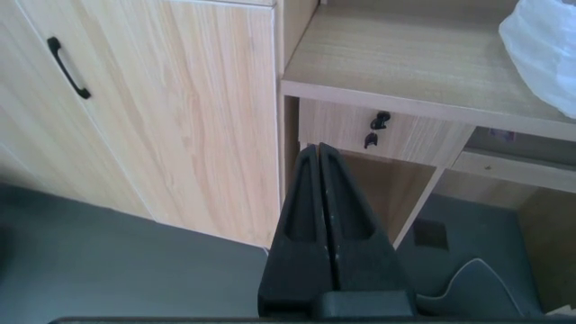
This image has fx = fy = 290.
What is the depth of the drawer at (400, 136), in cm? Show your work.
Physical size ≈ 29.8 cm
Edges: (300, 121), (462, 146)
Size in the image = √((462 - 300)² + (146 - 121)²) = 164 px
Depth = focal length · physical size / size in the image = 290 · 29.8 / 164 = 52.7 cm
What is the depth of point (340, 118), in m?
0.537
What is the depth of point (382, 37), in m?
0.590
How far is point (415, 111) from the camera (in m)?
0.474
